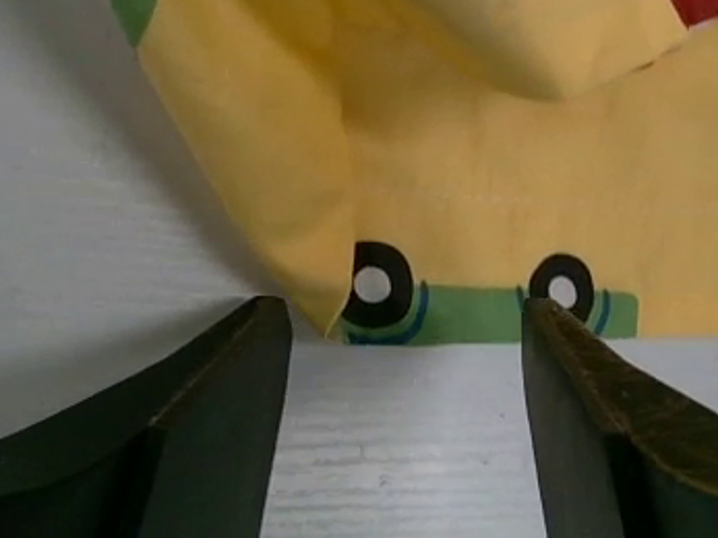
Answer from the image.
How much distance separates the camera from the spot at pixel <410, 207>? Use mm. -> 160
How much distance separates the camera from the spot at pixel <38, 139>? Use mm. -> 134
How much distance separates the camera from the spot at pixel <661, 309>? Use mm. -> 189
